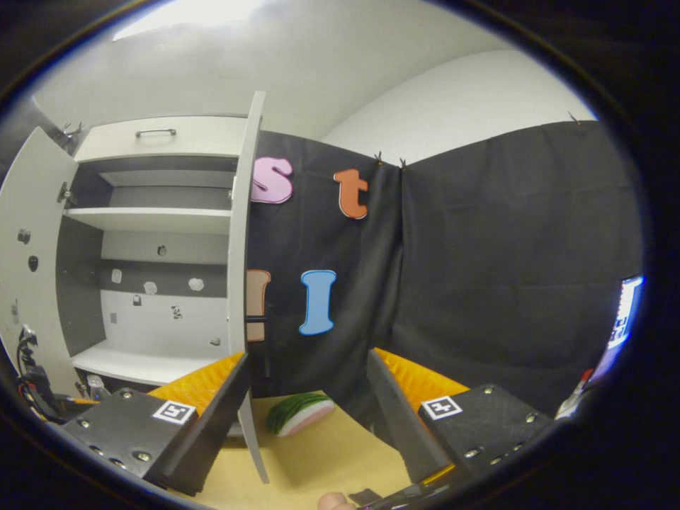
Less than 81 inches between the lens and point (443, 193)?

Yes

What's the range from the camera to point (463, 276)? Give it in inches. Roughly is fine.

28 inches

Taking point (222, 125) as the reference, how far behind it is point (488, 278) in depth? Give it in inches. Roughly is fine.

11 inches

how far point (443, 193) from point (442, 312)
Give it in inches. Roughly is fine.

21 inches

